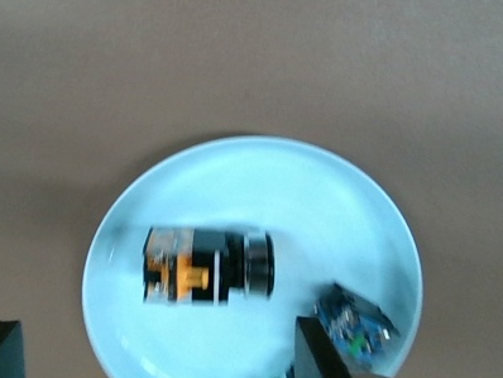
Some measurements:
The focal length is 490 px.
1. How much reach is still needed along the approach axis to get level with the light blue plate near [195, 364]? Tell me briefly.
Approximately 12.2 centimeters.
2. how much do we shift the wrist sideways to center the fingers on the light blue plate
Tell me briefly.
Should be 1.2 centimeters right.
3. Does the robot need to move its hand up or down, as its camera sees things, to point at the light blue plate? Answer in a sentence.
I'd say down.
